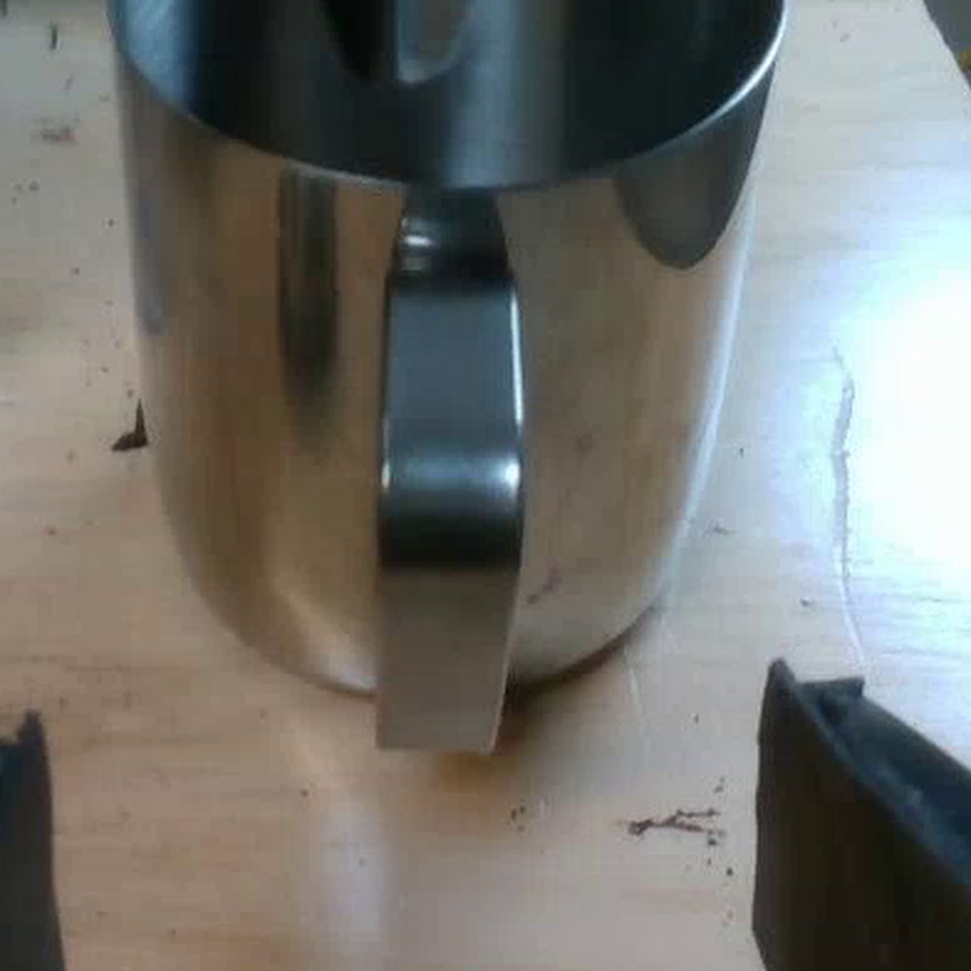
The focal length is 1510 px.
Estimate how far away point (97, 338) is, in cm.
26.0
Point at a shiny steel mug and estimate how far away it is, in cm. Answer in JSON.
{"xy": [439, 130], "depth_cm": 22.0}
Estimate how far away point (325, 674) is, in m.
0.210
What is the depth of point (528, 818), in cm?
20.1
